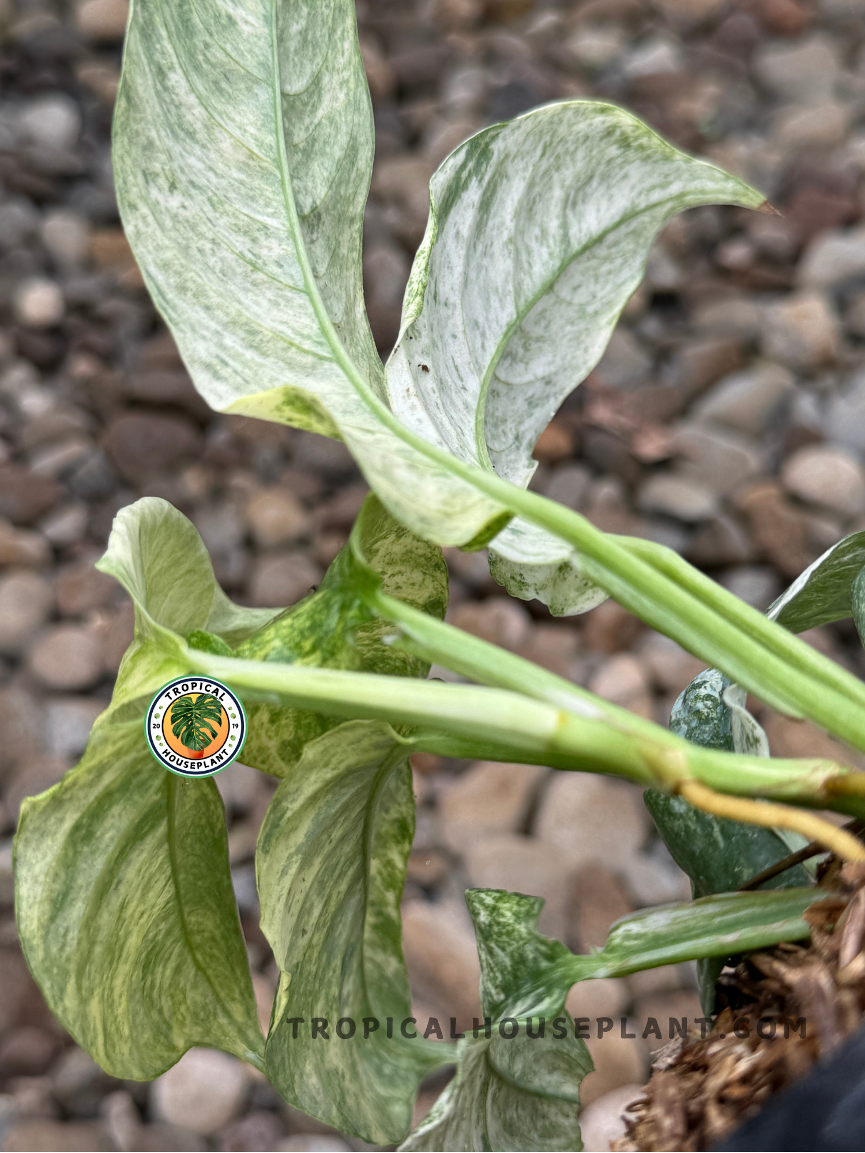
<question>The green leaf at (139, 844) and the pale green leaf at (533, 295): distance?
[1] 0.15 metres [2] 0.22 metres</question>
<answer>[1] 0.15 metres</answer>
<question>Need depth of the pale green leaf at (533, 295) from the camera.
[1] 0.35 metres [2] 0.17 metres [3] 1.47 metres [4] 0.71 metres</question>
<answer>[1] 0.35 metres</answer>
<question>Looking at this photo, what's the depth of the green leaf at (139, 844)?
[1] 0.30 metres [2] 0.54 metres</question>
<answer>[1] 0.30 metres</answer>
<question>Where along the depth axis is the surface at (354, 882), counting from the camera?
[1] 0.32 metres [2] 0.12 metres [3] 0.20 metres</question>
<answer>[1] 0.32 metres</answer>
<question>What is the depth value of the surface at (193, 115)?
[1] 0.30 metres [2] 0.49 metres</question>
<answer>[1] 0.30 metres</answer>
<question>quick q: the surface at (322, 202) under 0.2 metres from the cam?
[1] Yes [2] No</question>
<answer>[2] No</answer>
<question>Kindly provide the distance between the surface at (594, 291) and the surface at (354, 882).
[1] 0.15 metres [2] 0.09 metres [3] 0.05 metres</question>
<answer>[1] 0.15 metres</answer>
